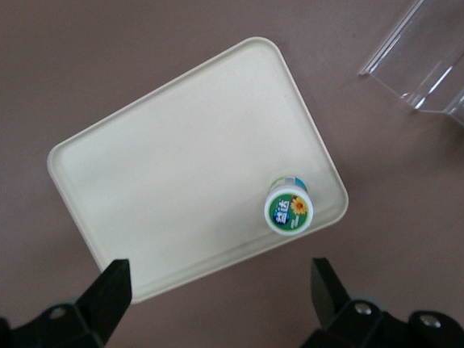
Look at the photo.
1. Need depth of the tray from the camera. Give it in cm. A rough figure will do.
43 cm
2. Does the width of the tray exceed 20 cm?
yep
